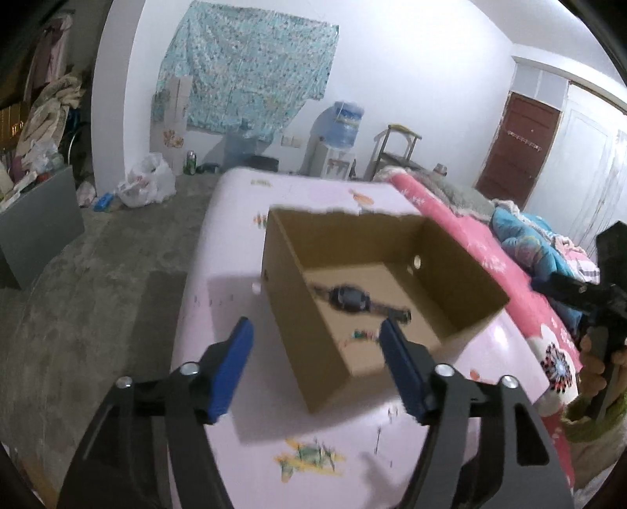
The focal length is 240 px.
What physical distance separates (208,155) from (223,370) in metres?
2.000

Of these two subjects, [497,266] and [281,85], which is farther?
[281,85]

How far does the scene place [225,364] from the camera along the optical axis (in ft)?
0.262

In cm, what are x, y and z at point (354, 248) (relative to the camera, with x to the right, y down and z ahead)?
(6.5, -2.7, 38.3)

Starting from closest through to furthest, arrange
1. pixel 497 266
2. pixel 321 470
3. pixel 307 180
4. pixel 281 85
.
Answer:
pixel 321 470
pixel 497 266
pixel 307 180
pixel 281 85

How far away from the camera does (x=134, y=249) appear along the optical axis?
2.968 feet

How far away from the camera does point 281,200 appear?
0.551 metres

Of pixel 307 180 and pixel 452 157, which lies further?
pixel 452 157

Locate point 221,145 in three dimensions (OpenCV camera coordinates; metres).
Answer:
(-0.726, -0.945, 1.640)

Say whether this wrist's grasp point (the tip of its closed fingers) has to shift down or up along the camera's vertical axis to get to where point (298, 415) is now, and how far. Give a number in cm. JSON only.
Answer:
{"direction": "down", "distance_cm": 11.8}

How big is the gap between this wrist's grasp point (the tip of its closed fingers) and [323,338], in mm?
60

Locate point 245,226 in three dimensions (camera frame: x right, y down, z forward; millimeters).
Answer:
(-129, -73, 437)

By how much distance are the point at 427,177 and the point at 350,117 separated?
1073 mm

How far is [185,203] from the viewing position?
1.296 metres

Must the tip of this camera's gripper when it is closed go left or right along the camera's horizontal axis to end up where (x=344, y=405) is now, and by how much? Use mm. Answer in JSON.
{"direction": "right", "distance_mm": 33}

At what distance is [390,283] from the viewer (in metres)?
0.401

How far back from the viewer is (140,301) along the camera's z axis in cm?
73.6

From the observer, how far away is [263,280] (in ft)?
1.109

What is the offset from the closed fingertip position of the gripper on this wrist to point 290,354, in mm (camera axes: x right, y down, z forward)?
(-25, 62, 122)

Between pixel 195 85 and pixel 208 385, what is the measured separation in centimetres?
200.9

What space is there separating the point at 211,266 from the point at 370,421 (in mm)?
300

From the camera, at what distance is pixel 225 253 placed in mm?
369

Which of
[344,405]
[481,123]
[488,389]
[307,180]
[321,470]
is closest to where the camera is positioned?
[488,389]

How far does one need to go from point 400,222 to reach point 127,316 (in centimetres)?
90.3

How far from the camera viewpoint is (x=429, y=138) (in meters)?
1.993

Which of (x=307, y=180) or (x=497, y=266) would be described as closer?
(x=497, y=266)

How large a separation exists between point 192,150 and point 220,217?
160.9 centimetres
